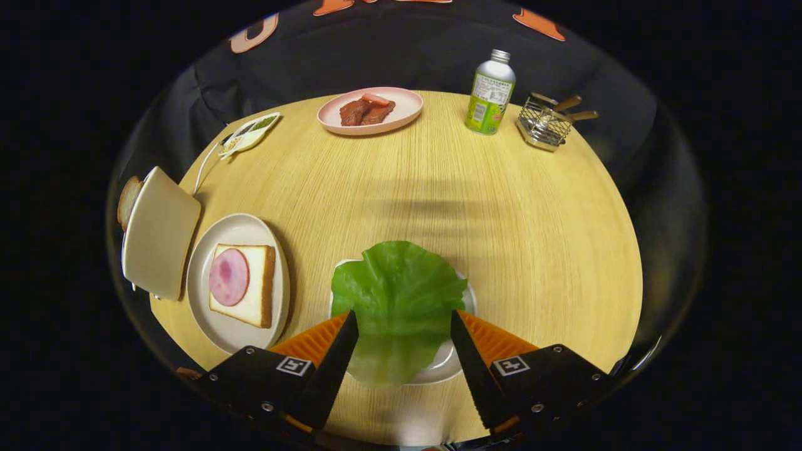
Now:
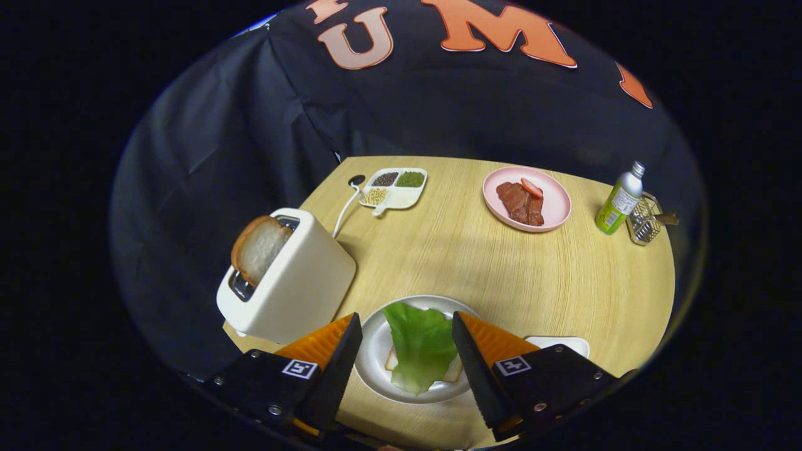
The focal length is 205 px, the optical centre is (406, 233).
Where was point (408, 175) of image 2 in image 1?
[264, 120]
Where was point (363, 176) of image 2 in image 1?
[232, 134]
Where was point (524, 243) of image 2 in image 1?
[354, 148]
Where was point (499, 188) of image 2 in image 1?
[343, 107]
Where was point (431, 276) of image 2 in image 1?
[251, 201]
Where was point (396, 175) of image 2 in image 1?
[255, 123]
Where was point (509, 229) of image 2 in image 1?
[340, 138]
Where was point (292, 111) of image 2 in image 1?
[191, 98]
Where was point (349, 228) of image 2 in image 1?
[208, 179]
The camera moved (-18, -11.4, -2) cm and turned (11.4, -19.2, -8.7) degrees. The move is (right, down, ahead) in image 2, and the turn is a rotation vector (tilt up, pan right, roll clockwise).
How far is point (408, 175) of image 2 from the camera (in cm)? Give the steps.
In image 1: (264, 120)
Lens distortion: too large to triangulate
Depth ≈ 53.1 cm
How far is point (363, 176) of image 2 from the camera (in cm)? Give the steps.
In image 1: (232, 134)
Lens distortion: too large to triangulate
Depth ≈ 61.0 cm
